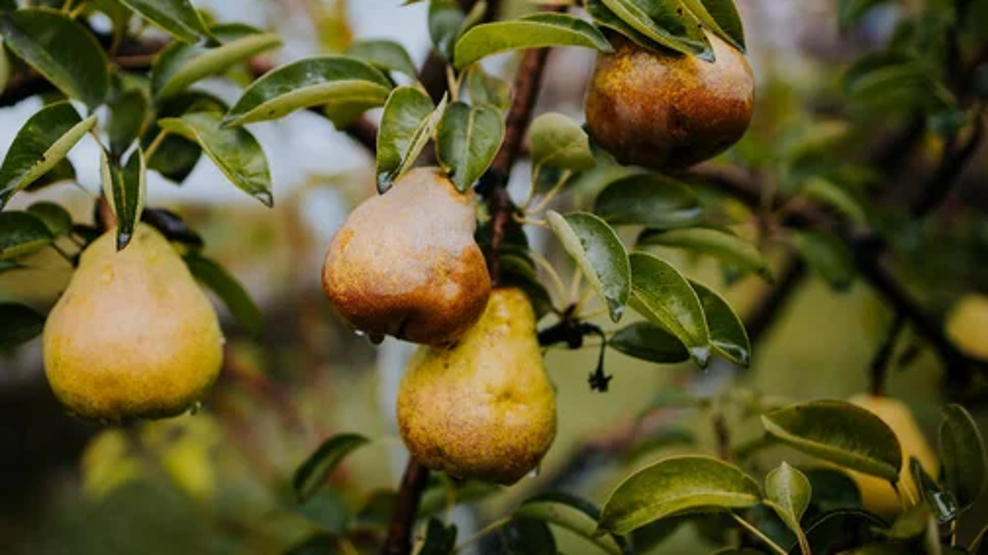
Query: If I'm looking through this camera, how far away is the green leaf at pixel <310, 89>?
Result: Roughly 45.6 cm.
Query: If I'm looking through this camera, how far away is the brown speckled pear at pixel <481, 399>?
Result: Roughly 43.5 cm.
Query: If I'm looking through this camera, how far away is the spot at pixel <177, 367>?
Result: Roughly 45.9 cm.
